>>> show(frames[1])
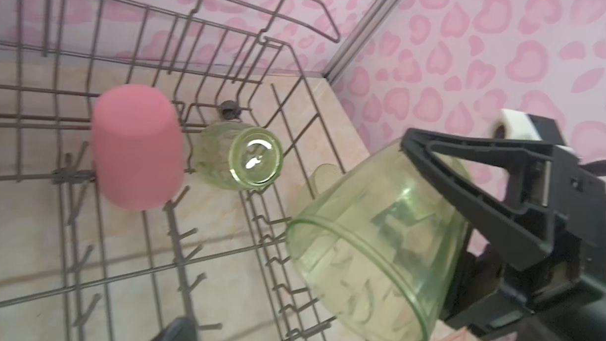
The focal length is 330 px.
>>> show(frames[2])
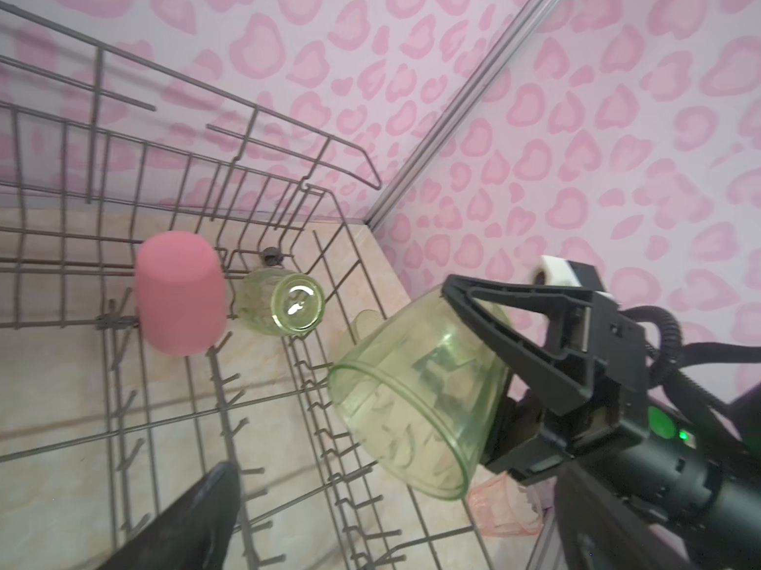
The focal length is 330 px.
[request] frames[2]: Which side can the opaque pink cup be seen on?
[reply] left
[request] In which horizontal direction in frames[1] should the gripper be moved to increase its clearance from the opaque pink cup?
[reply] right
